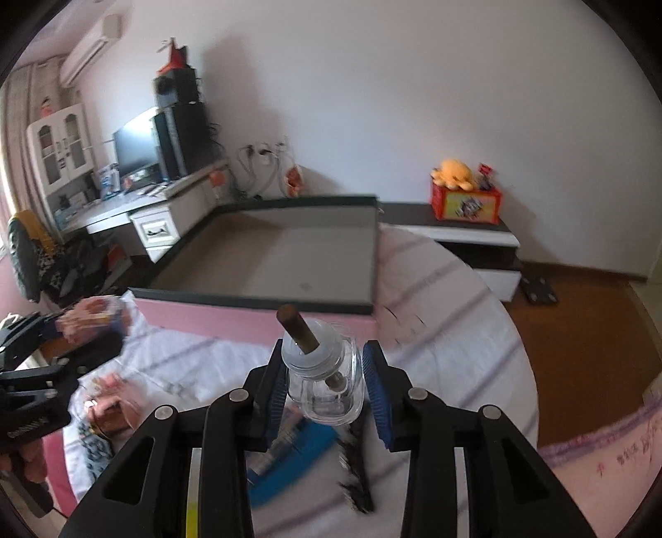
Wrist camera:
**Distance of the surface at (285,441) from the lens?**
The surface at (285,441) sits about 5.8 inches away.

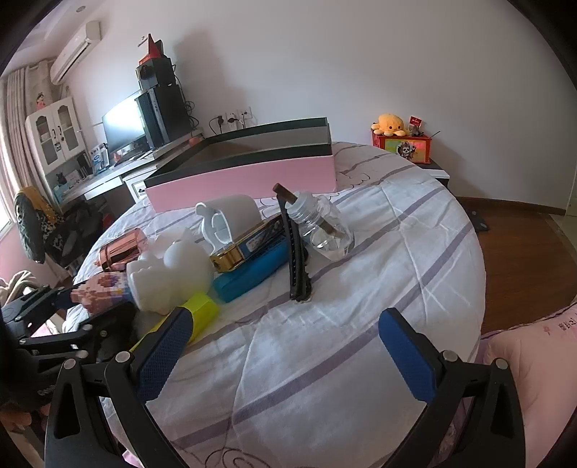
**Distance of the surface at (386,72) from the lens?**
The surface at (386,72) sits about 34.6 inches away.

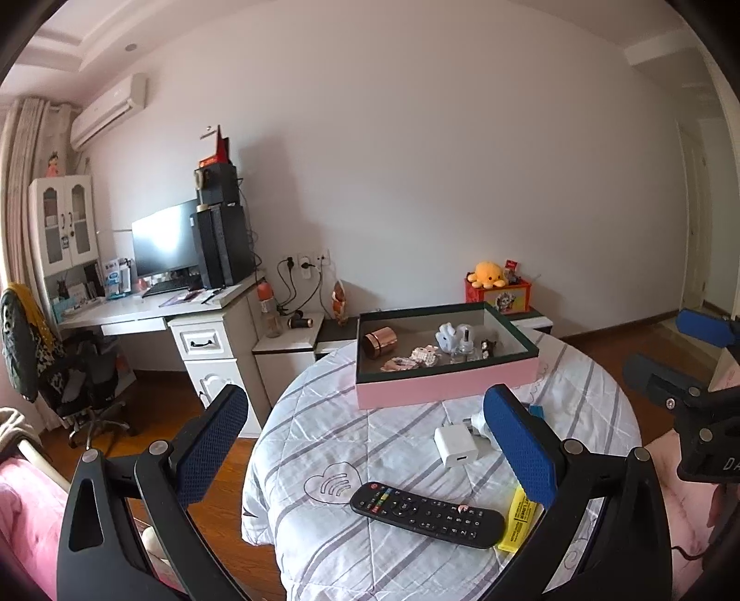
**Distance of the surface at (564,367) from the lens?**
The surface at (564,367) sits about 15.2 inches away.

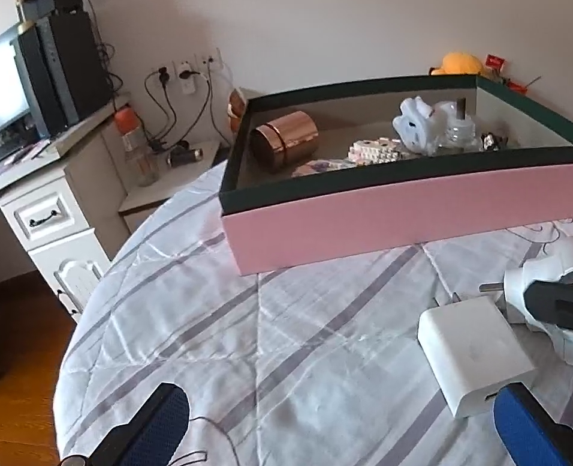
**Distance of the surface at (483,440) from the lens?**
The surface at (483,440) sits about 4.5 inches away.

